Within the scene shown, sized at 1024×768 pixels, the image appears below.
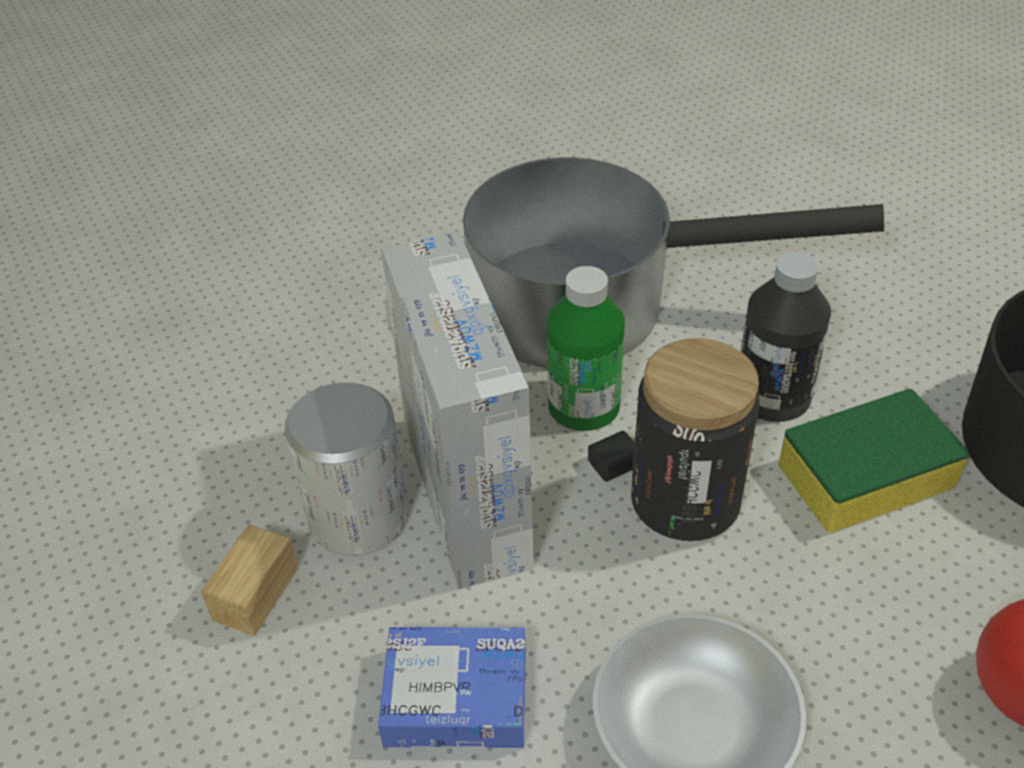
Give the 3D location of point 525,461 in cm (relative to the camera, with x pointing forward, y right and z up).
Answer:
(73.8, 0.9, -4.9)

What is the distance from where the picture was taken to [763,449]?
2.940 ft

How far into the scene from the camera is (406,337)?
0.760 meters

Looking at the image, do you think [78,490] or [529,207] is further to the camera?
[529,207]

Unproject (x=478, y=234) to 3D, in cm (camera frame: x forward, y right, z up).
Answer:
(100.5, -2.9, 12.9)

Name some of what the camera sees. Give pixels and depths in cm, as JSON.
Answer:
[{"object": "box", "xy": [454, 688], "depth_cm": 72.8}, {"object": "bowl", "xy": [698, 698], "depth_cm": 74.5}]

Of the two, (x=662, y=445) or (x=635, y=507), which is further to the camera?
(x=635, y=507)

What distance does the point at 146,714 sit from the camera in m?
0.753

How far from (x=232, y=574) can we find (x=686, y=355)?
0.340 meters

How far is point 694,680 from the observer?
0.754m

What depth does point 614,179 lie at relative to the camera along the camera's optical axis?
1.009 metres

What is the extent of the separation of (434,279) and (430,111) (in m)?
0.531

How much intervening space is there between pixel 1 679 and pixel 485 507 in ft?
1.129

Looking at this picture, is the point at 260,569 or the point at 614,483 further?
the point at 614,483

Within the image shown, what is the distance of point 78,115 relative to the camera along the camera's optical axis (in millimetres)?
1256

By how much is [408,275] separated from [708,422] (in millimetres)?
218

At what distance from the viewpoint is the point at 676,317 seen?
1004 millimetres

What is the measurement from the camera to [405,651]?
74.8 cm
